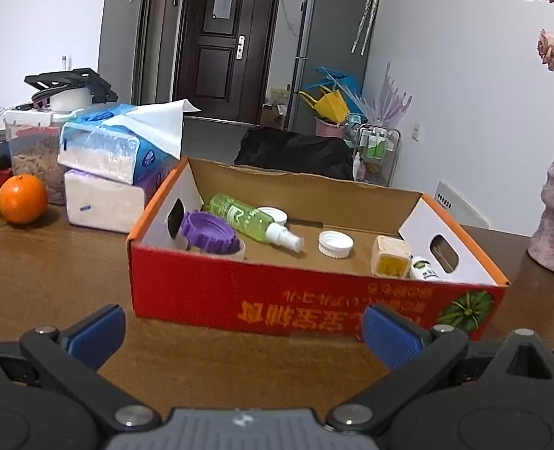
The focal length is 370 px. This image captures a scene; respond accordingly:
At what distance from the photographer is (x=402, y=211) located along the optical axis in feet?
1.674

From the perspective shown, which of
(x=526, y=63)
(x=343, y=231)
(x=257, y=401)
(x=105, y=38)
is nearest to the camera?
(x=257, y=401)

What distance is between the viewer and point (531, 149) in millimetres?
937

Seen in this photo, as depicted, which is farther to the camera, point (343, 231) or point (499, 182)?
point (499, 182)

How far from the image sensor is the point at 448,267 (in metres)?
0.397

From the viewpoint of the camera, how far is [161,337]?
0.277m

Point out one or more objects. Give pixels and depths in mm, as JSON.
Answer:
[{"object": "brown counter", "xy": [48, 272], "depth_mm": 314}, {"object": "red cardboard box", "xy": [297, 297], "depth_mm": 284}]

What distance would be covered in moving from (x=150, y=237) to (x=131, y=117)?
17.6 cm

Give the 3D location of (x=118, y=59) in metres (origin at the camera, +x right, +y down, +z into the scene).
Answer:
(-1.291, -1.376, 2.672)

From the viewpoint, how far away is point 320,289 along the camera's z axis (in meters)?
0.281

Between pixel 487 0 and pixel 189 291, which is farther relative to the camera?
pixel 487 0

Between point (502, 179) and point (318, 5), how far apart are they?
2.232 m

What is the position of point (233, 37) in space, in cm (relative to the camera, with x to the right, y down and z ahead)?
(-50.6, -235.0, 423.8)

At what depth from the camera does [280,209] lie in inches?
19.76

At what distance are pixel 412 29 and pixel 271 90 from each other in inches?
109.53

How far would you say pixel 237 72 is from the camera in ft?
14.546

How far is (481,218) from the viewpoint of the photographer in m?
1.186

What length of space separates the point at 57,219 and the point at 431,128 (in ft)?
5.488
